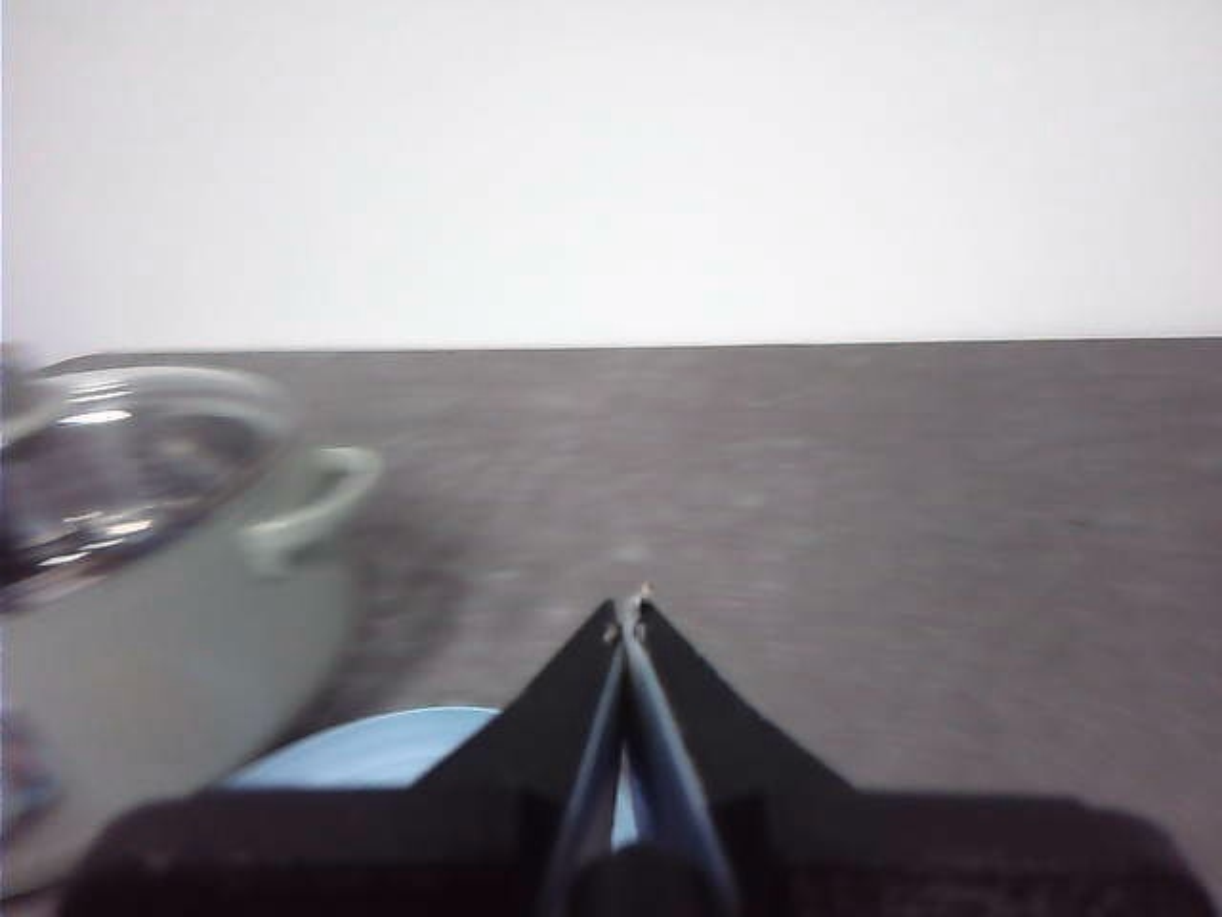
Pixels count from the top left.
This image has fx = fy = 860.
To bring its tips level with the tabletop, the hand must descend 20.4 cm.
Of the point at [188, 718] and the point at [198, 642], the point at [198, 642] is higher.
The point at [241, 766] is 3.0 cm above the tabletop.
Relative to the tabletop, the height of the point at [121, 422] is 12.2 cm.
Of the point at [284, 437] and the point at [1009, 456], the point at [1009, 456] is lower.
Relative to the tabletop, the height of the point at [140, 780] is 5.2 cm.
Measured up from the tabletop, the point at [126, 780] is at 5.6 cm.
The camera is 29.0 cm above the tabletop.
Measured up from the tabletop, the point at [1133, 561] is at 0.0 cm.
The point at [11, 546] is 7.4 cm above the tabletop.
